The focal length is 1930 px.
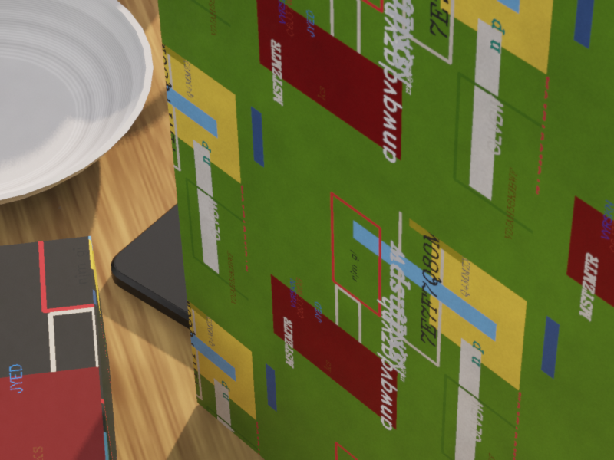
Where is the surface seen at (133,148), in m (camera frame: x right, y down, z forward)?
(-0.074, -0.035, 0.827)

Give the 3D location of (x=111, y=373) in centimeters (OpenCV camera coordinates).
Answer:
(-7.5, 5.5, 73.9)

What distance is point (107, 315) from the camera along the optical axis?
76.0 centimetres

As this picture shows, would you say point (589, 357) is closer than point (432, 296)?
Yes

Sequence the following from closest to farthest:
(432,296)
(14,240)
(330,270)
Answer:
(432,296), (330,270), (14,240)

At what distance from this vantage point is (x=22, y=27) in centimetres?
86.9

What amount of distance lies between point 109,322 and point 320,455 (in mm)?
127

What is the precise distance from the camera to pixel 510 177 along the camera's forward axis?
0.498m

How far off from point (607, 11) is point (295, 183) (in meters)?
0.168

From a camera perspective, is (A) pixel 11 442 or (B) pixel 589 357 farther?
(A) pixel 11 442

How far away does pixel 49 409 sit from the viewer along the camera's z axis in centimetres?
63.5

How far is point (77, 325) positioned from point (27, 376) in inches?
1.07

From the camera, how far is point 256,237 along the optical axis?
621mm

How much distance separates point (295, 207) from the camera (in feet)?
1.941

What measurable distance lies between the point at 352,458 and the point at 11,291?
0.132 meters

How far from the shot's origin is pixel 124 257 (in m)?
0.770

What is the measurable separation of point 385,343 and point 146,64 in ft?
0.878

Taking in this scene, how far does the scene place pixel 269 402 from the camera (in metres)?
0.679

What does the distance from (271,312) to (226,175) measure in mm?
53

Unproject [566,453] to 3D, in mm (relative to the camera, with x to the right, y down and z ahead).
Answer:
(73, 63, 547)

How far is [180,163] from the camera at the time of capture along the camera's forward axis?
635mm

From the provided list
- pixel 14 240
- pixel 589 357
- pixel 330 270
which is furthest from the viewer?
pixel 14 240
